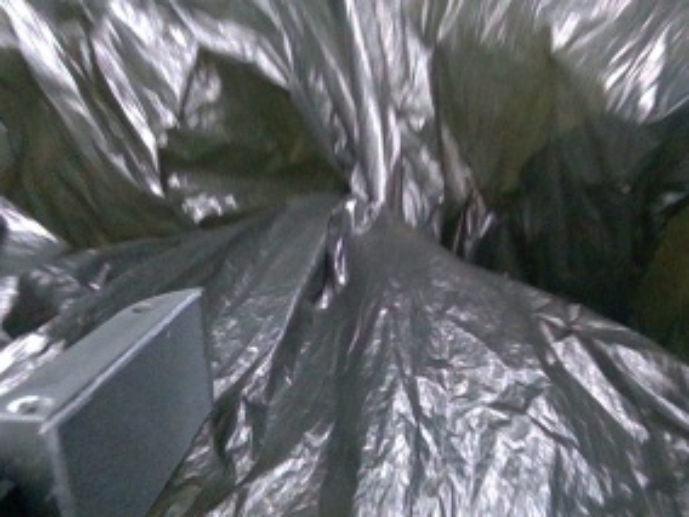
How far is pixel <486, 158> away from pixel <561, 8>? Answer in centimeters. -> about 5.6 cm
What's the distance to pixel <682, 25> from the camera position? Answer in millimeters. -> about 143 mm
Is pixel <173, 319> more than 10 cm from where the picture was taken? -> no
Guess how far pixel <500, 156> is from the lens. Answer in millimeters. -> about 191 mm
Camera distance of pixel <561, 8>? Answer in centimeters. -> about 16.9 cm
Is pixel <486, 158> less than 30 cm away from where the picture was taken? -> yes
